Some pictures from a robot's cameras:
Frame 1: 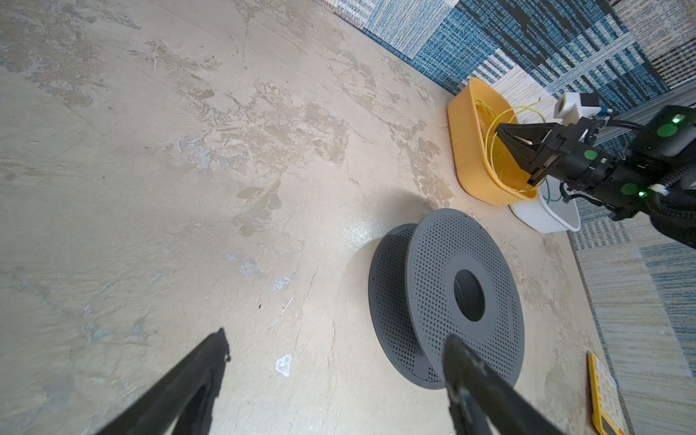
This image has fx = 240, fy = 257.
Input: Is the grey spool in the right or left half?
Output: right
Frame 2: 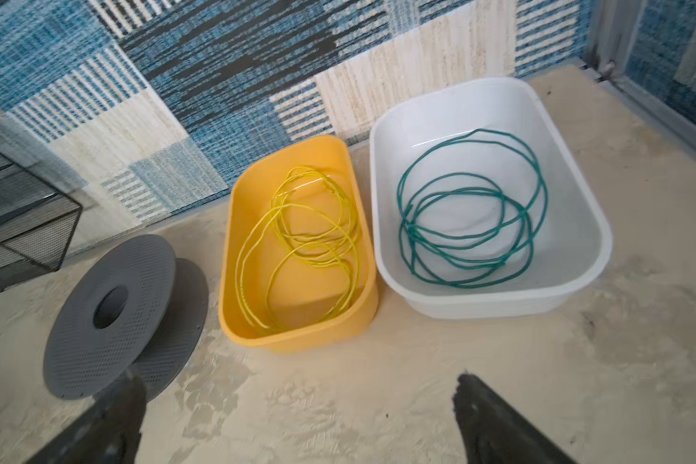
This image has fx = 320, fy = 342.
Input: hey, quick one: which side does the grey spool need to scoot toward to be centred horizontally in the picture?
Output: right
